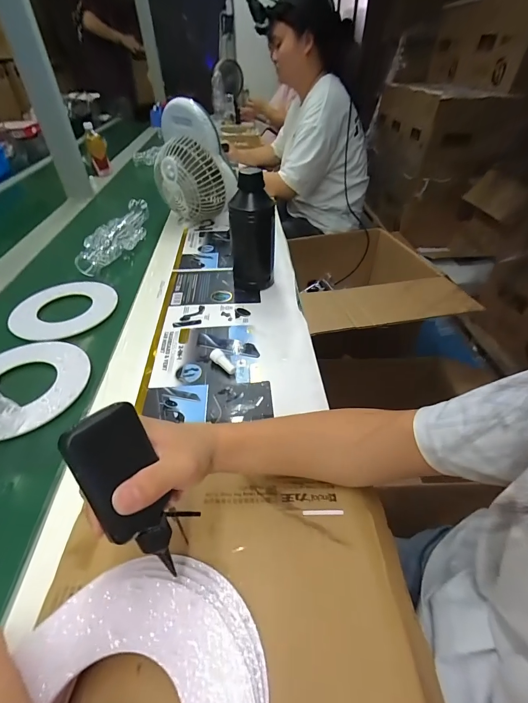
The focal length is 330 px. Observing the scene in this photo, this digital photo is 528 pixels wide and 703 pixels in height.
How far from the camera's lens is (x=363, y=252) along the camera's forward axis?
126.3 cm

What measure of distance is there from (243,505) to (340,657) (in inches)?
6.02

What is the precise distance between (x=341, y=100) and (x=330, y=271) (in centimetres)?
54.4

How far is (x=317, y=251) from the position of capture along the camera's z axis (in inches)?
48.90

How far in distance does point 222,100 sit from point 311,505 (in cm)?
245.3

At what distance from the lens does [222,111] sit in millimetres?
2243

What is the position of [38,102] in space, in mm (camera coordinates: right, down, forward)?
(-684, -754, 1007)

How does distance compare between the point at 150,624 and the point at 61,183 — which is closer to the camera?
the point at 150,624

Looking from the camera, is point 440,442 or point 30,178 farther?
point 30,178

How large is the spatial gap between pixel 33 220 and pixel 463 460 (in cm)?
150.5

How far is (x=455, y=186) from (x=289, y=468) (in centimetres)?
215.9

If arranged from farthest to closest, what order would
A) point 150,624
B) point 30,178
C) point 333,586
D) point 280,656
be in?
point 30,178, point 333,586, point 280,656, point 150,624

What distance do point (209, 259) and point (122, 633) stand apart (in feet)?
2.312

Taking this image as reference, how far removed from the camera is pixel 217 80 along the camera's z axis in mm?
2058

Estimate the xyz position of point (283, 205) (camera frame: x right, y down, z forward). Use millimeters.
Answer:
(78, -581, 1323)

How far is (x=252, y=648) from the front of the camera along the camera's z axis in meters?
0.267

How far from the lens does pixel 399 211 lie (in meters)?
2.188

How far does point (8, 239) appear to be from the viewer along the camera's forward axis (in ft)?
3.956

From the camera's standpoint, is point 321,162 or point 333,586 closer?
point 333,586

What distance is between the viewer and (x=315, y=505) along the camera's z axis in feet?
1.205

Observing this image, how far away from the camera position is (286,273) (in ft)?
2.443

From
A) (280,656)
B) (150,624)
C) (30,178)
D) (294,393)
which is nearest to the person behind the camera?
(150,624)

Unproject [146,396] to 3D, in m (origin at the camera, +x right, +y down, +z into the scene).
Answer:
(-0.174, 0.066, 0.491)
